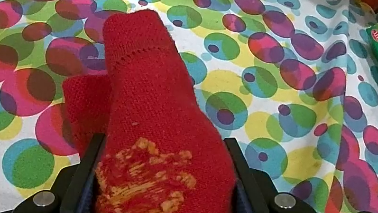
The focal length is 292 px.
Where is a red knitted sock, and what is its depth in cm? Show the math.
Position in the image: (161, 128)
Endpoints: (101, 153), (232, 161)
Apparent size = sqrt((232 - 101)^2 + (161 - 153)^2) = 131 px
Physical size: about 4.2 cm
Distance = focal length * physical size / apparent size = 292 * 4.2 / 131 = 9.4 cm
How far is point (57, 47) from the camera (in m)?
0.161
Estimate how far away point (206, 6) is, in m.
0.211
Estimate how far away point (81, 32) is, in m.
0.173
